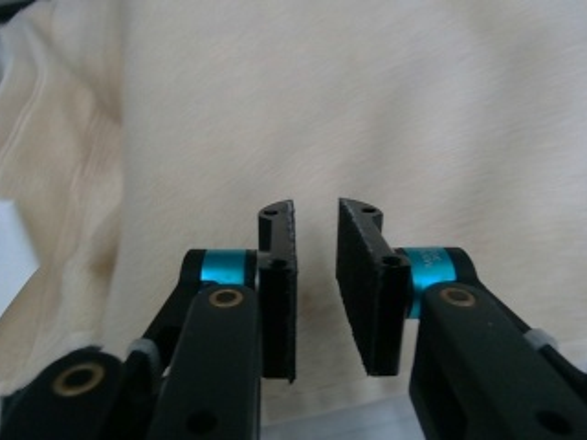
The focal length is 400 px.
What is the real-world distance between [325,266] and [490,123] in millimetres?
92

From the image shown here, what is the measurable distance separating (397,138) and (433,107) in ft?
0.072

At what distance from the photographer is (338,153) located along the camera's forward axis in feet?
0.509

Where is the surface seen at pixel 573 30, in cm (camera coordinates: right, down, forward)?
(12.3, -8.4, 18.1)

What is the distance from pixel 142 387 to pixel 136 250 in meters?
0.091

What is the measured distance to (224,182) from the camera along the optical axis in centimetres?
15.3

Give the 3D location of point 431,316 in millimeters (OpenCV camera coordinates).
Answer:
(23, 16, 69)

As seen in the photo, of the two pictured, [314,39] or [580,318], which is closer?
[580,318]

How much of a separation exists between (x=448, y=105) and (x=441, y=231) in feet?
0.188

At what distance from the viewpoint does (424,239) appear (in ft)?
0.451

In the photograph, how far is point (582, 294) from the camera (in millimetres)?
128

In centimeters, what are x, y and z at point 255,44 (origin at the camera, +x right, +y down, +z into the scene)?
(-1.8, -8.3, 18.8)

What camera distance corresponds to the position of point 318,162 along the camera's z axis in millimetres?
154

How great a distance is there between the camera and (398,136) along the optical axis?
15.7 cm

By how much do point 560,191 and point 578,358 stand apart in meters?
0.060

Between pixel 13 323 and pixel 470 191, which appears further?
pixel 13 323

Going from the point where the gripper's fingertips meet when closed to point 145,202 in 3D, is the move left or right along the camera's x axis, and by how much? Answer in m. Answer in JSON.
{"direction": "left", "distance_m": 0.061}

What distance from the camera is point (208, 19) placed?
0.653ft

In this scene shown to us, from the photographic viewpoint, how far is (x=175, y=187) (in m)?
0.154

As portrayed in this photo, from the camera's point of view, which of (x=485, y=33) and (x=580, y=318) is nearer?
(x=580, y=318)

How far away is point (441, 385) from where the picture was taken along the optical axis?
66 millimetres

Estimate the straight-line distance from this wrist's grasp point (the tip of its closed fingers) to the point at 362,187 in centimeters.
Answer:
4.5

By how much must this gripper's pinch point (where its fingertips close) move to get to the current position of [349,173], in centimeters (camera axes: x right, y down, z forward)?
(1.7, -2.6, 3.8)

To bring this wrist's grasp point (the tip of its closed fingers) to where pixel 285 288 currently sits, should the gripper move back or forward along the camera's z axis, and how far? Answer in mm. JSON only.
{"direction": "back", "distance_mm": 35}

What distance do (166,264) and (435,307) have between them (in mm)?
94
